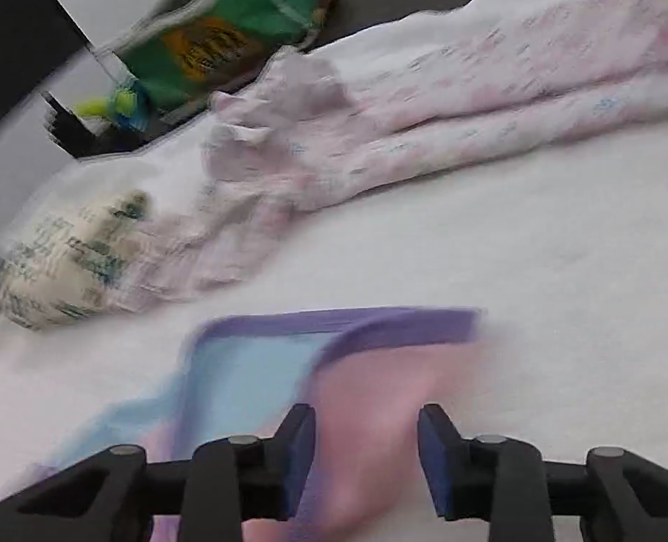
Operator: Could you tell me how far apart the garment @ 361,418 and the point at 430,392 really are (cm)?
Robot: 2.6 cm.
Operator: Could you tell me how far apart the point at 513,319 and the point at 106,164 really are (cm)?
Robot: 59.8 cm.
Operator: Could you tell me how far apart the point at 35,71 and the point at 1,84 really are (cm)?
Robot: 19.6 cm.
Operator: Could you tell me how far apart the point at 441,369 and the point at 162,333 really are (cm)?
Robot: 20.1 cm.
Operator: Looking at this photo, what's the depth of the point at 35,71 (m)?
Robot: 2.149 m.
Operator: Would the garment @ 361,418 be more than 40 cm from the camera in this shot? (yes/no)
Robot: No.
